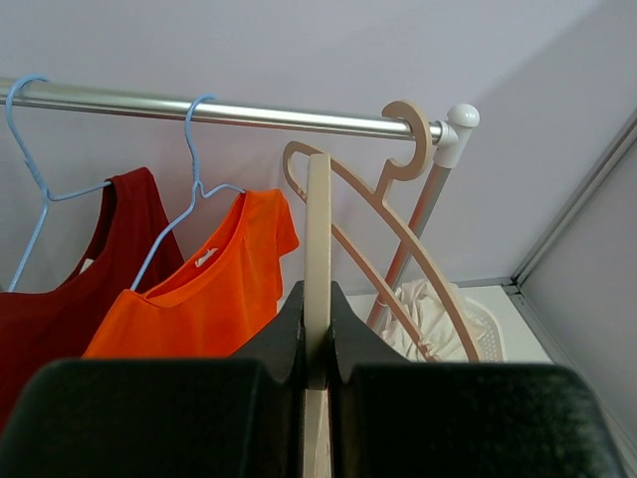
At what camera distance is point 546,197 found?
875mm

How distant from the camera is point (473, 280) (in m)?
1.04

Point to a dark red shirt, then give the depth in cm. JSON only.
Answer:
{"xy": [72, 317], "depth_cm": 37.2}

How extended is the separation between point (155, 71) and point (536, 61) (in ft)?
1.91

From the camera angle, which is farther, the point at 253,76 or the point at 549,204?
the point at 549,204

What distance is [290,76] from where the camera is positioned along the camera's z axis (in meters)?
0.54

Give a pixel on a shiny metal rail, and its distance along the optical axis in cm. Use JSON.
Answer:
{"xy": [269, 118], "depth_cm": 33.8}

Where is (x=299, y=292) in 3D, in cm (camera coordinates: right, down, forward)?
(-0.7, 1.6, 12.7)

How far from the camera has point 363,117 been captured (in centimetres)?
36.5

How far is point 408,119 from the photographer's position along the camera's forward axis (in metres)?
0.38

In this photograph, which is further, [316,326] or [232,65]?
[232,65]

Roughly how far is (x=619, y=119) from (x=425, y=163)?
639 mm

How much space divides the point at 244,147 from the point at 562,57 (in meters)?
0.54

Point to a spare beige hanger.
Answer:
[426, 139]

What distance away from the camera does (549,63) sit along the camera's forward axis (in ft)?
2.08

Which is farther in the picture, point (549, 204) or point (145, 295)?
point (549, 204)

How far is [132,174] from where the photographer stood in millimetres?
502

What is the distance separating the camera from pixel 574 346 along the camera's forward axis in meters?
0.93

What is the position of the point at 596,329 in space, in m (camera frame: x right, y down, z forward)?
(0.628, 0.199, 0.880)

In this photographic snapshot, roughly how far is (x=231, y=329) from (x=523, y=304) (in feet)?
2.77

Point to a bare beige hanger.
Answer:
(318, 229)
